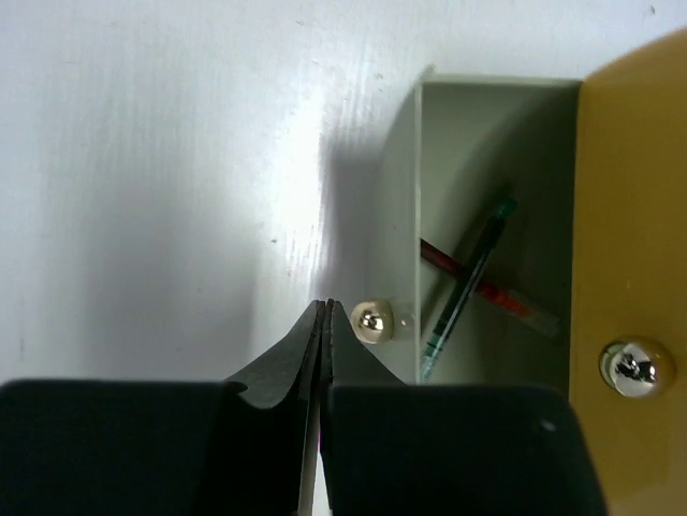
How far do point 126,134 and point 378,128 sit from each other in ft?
0.461

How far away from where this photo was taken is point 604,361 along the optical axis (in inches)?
6.04

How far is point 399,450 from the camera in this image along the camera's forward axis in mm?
31

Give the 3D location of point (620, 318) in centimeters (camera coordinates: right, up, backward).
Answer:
(10.7, -2.1, -16.1)

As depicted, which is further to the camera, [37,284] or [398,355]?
[37,284]

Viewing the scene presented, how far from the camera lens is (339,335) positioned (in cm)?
10.8

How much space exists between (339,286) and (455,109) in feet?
0.415

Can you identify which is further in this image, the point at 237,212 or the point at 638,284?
the point at 237,212

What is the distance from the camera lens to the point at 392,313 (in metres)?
0.202

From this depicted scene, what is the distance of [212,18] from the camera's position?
223 mm

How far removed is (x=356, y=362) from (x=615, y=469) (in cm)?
15.2

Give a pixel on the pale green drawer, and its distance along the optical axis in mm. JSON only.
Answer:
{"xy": [490, 140], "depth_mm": 204}

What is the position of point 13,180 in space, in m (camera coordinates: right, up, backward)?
(-0.170, 0.043, -0.213)

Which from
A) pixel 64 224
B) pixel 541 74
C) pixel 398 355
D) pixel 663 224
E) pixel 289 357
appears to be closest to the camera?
pixel 289 357

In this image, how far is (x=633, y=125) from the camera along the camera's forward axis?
14.9 centimetres

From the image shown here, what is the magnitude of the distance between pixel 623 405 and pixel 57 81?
30.0 cm

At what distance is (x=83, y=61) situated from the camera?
212 millimetres

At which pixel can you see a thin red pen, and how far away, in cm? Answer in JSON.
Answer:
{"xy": [505, 297], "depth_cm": 25.2}

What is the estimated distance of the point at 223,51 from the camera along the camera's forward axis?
0.227 metres
